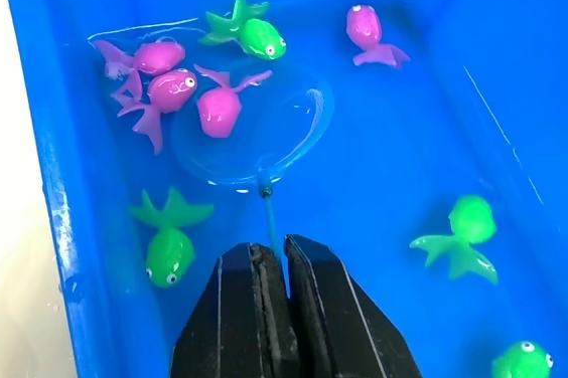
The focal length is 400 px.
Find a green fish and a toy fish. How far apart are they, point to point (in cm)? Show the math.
Green fish: at (170, 250), depth ≈ 14.8 cm
Toy fish: at (470, 218), depth ≈ 16.2 cm
Difference in the image plane ≈ 12.2 cm
Depth difference = 16.2 - 14.8 = 1.4 cm
Straight-line distance = sqrt(difference in the image plane^2 + depth difference^2) = sqrt(12.2^2 + 1.4^2) = 12.3 cm
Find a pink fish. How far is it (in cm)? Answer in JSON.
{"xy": [363, 22], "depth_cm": 18.7}
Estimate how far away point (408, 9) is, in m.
0.20
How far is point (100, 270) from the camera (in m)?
0.10
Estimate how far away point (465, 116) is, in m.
0.19
